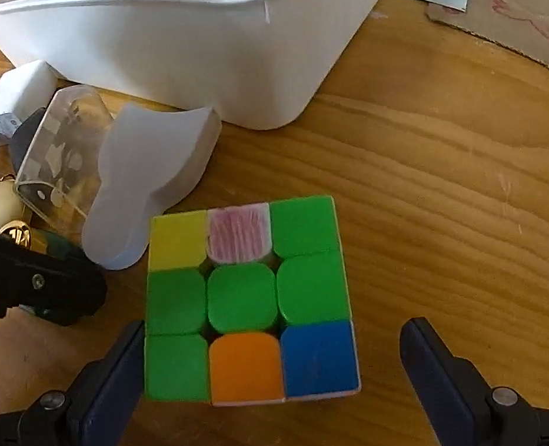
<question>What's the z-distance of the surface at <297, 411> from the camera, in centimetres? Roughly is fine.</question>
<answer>About 12cm</answer>
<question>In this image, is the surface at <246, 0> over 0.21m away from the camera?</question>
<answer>No</answer>
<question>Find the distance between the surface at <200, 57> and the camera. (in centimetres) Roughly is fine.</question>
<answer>About 14cm</answer>
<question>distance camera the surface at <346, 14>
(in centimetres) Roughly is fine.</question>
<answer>About 18cm</answer>
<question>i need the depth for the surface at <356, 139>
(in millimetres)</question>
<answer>About 177mm</answer>
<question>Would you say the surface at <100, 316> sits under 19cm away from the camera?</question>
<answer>Yes</answer>
